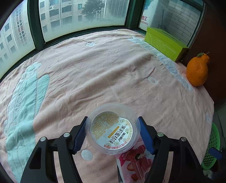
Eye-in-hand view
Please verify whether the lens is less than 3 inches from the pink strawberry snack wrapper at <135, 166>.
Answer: no
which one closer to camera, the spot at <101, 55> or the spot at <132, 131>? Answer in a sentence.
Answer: Between the spot at <132, 131> and the spot at <101, 55>, the nearer to the camera turns out to be the spot at <132, 131>.
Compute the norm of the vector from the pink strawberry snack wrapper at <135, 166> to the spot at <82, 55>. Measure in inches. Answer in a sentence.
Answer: Taking depth into account, the pink strawberry snack wrapper at <135, 166> and the spot at <82, 55> are 12.3 inches apart.
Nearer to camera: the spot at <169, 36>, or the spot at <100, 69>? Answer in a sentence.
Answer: Of the spot at <169, 36> and the spot at <100, 69>, the one in front from the camera's view is the spot at <100, 69>.
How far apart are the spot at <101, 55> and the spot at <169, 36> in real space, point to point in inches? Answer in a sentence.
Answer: The distance of the spot at <101, 55> from the spot at <169, 36> is about 13.6 inches.
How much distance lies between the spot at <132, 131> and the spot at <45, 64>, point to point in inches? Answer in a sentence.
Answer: The direct distance between the spot at <132, 131> and the spot at <45, 64> works out to 12.6 inches.
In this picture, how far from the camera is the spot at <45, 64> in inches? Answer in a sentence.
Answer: The camera is separated from the spot at <45, 64> by 8.6 inches.
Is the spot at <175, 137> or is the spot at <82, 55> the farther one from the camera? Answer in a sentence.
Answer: Of the spot at <175, 137> and the spot at <82, 55>, the more remote from the camera is the spot at <82, 55>.
